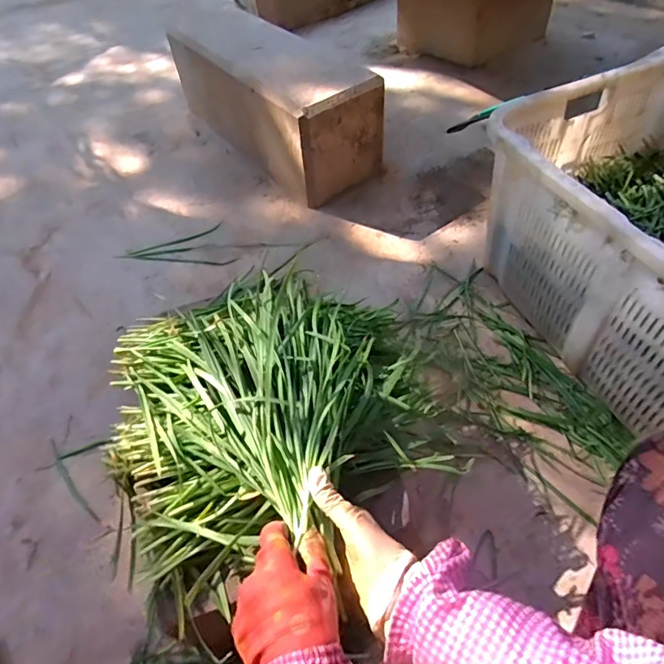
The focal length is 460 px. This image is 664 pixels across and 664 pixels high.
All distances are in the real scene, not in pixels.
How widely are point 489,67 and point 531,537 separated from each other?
1.310 metres

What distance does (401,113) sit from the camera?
128.3cm

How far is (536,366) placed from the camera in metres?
0.833

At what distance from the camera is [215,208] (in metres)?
1.146

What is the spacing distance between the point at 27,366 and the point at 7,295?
22.0cm

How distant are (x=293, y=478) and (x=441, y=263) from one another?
0.658m

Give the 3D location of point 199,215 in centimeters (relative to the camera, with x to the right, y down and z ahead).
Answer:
(-34.7, -30.7, 113.7)

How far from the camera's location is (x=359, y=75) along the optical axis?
0.978 meters

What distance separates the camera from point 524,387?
824mm

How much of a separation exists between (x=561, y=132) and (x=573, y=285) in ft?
1.007

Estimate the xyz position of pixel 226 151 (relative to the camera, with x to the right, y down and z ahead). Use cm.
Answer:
(-31.5, -54.1, 128.2)

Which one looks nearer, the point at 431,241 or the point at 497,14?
the point at 431,241

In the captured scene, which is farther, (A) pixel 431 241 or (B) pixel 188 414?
(A) pixel 431 241

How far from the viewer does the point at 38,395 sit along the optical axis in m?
0.880

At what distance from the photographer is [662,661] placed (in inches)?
12.81

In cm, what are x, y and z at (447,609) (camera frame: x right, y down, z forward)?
(8.6, 20.5, 37.7)

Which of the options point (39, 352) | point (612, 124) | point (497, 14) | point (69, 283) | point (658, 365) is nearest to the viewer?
point (658, 365)

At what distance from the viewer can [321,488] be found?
0.451m

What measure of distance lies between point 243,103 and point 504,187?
2.316 ft

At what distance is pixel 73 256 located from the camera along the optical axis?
1069 mm

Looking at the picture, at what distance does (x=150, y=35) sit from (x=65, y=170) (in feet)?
2.864

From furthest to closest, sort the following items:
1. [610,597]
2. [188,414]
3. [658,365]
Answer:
1. [658,365]
2. [188,414]
3. [610,597]

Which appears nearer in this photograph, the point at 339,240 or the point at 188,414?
the point at 188,414
